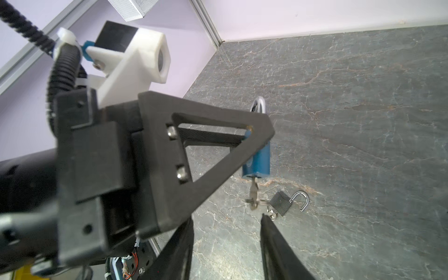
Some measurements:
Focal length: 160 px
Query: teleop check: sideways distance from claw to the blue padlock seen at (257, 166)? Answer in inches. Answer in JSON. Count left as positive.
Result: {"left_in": -0.8}
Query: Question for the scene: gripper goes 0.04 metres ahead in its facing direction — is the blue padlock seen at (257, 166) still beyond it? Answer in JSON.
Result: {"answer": false}
